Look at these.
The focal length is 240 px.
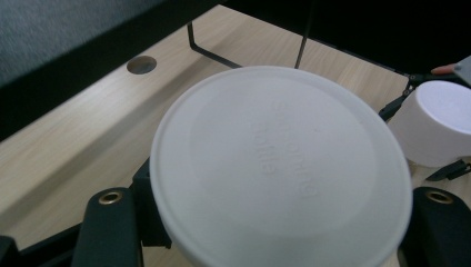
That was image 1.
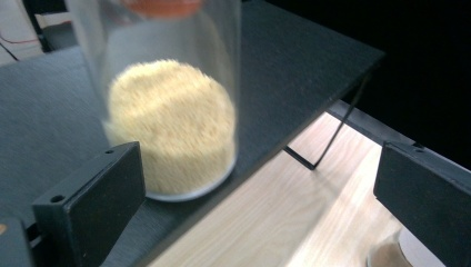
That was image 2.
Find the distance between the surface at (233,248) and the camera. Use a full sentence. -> The camera is separated from the surface at (233,248) by 30 cm.
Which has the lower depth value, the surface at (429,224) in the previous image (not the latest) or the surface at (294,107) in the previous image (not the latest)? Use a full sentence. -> Between the surface at (429,224) in the previous image (not the latest) and the surface at (294,107) in the previous image (not the latest), the one more in the foreground is the surface at (429,224) in the previous image (not the latest).
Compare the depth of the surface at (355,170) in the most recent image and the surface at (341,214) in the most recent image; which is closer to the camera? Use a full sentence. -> The nearer to the camera, of the surface at (355,170) in the most recent image and the surface at (341,214) in the most recent image, is the surface at (341,214) in the most recent image.
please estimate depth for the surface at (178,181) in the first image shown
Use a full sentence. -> The surface at (178,181) in the first image shown appears at a camera distance of 7 cm.
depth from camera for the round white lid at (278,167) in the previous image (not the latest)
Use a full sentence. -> Looking through the camera, the round white lid at (278,167) in the previous image (not the latest) is about 7 cm away.
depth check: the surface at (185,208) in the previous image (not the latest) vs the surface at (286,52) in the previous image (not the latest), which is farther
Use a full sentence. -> Depth comparison of the surface at (185,208) in the previous image (not the latest) and the surface at (286,52) in the previous image (not the latest): the farther is the surface at (286,52) in the previous image (not the latest).
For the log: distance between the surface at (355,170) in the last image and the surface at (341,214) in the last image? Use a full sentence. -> In the real scene, the surface at (355,170) in the last image and the surface at (341,214) in the last image are separated by 9 cm, point to point.
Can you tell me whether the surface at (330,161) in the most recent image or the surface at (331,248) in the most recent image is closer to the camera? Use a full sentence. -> Measured from the camera, the closer of the surface at (330,161) in the most recent image and the surface at (331,248) in the most recent image is the surface at (331,248) in the most recent image.
